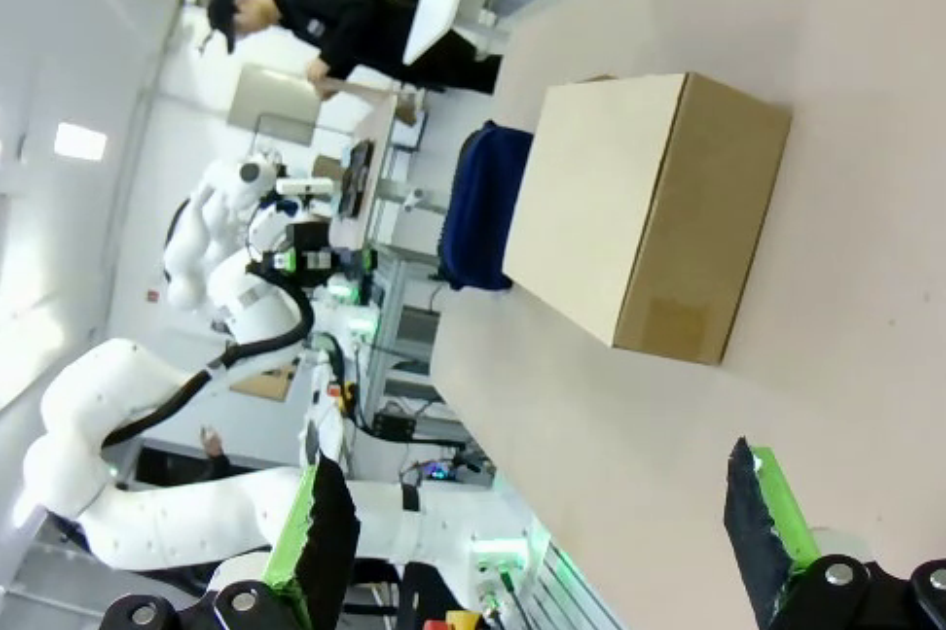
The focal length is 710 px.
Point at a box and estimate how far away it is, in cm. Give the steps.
Location: (645, 197)
Edges: (605, 342), (677, 75)
Size in the image = sqrt((677 - 605)**2 + (342 - 75)**2) = 277 px
True size ~ 18.0 cm
Depth = focal length * true size / size in the image = 710 * 18.0 / 277 = 46.1 cm
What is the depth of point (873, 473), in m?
0.330
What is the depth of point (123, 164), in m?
4.974
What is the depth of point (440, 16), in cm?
179.9
